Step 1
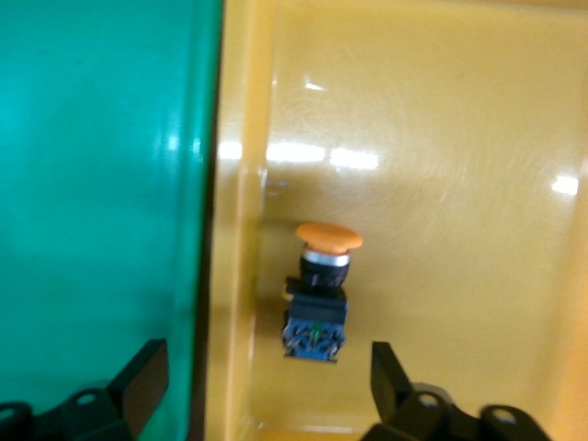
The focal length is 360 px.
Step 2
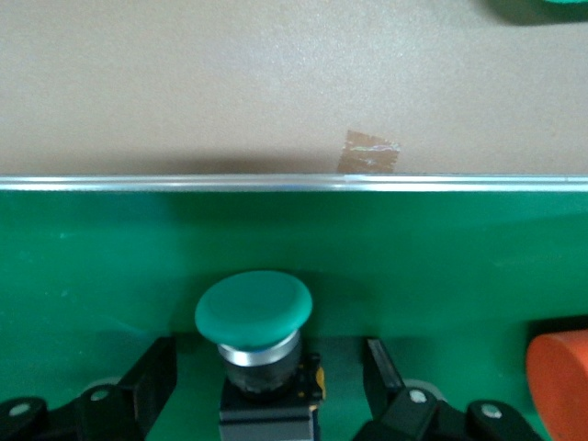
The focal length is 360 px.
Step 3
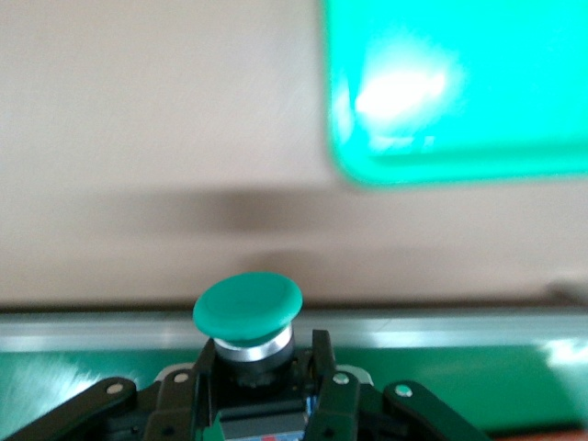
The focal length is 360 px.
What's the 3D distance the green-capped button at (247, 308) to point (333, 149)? 10.8 centimetres
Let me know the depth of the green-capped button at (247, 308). 12.6 centimetres
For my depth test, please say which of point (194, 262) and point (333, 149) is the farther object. Point (194, 262)
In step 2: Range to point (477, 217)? 12.8 centimetres
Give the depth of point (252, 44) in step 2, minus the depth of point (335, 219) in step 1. -5.3 centimetres
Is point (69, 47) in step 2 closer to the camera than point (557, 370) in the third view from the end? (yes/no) Yes
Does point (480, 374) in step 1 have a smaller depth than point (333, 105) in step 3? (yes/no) No
